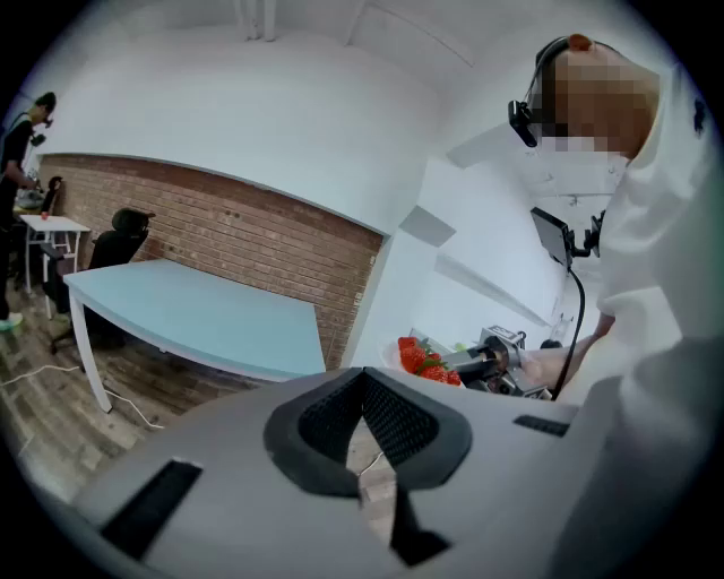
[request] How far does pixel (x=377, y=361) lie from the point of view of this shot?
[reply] I'd estimate 1277 millimeters.
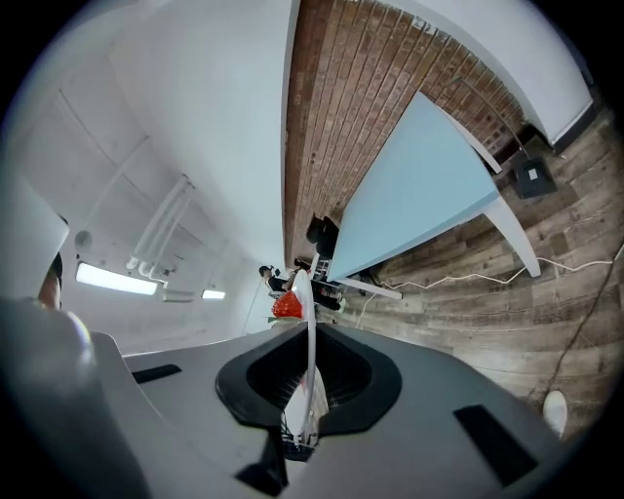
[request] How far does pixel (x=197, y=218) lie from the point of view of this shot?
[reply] I'd estimate 2261 millimeters.
